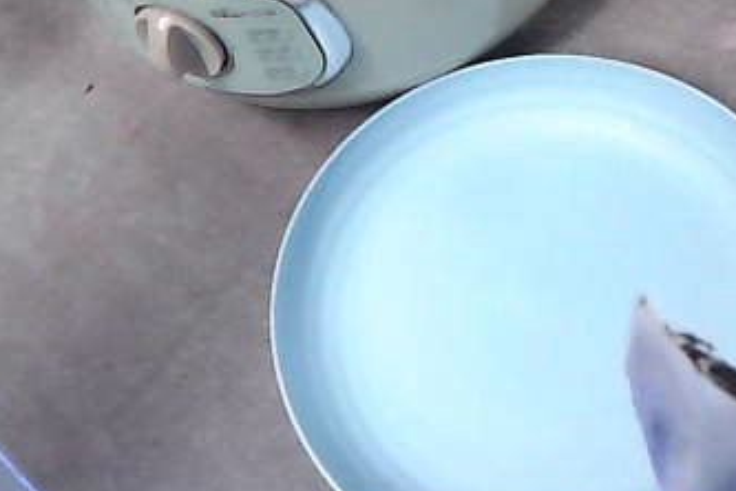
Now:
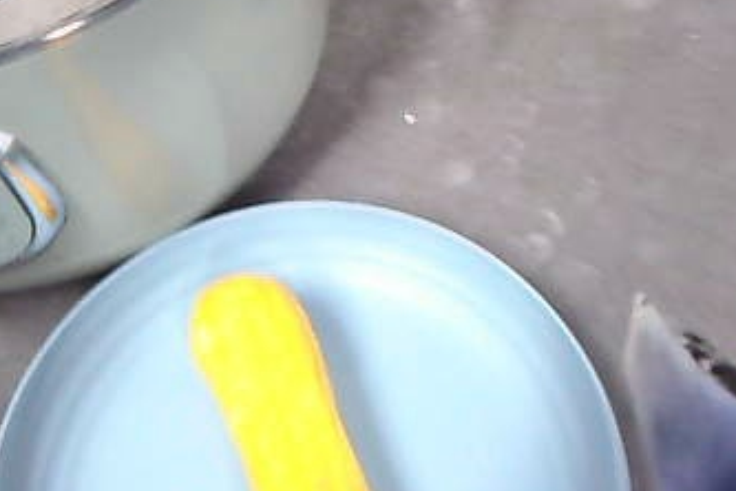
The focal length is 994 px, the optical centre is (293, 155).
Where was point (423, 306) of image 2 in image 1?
[671, 161]
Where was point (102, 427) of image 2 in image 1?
[371, 230]
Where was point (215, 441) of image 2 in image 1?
[464, 254]
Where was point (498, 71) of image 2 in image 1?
out of view
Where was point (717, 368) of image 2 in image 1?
on the gripper
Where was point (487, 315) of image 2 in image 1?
[733, 177]
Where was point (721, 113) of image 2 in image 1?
out of view
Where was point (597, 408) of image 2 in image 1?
out of view
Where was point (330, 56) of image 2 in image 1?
out of view
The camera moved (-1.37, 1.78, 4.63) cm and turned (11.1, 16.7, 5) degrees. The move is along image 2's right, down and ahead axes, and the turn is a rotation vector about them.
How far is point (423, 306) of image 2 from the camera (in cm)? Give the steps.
Match in image 1: (671, 161)
Lens distortion: small
Corrected for the turn = (671, 161) rotated by (-11.1, -16.7, -5) degrees = (375, 331)
Disparity in x = 375 - 423 = -48 px
Pixels from centre = 375 - 293 = 82 px
Depth = (focal length * move right - pixels from centre * move ahead) / disparity = (994 * (-1.37) - 82 * 4.63) / (-48) = (-1361.78 - 379.66) / (-48) = -1741.44 / (-48) = 36.3 cm
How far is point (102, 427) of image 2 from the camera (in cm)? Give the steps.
Match in image 1: (371, 230)
Lens distortion: small
Corrected for the turn = (371, 230) rotated by (-11.1, -16.7, -5) degrees = (90, 439)
Disparity in x = 90 - 102 = -12 px
Pixels from centre = 90 - 293 = -203 px
Depth = (focal length * move right - pixels from centre * move ahead) / disparity = (994 * (-1.37) - (-203) * 4.63) / (-12) = (-1361.78 - (-939.89)) / (-12) = -421.89 / (-12) = 35.2 cm
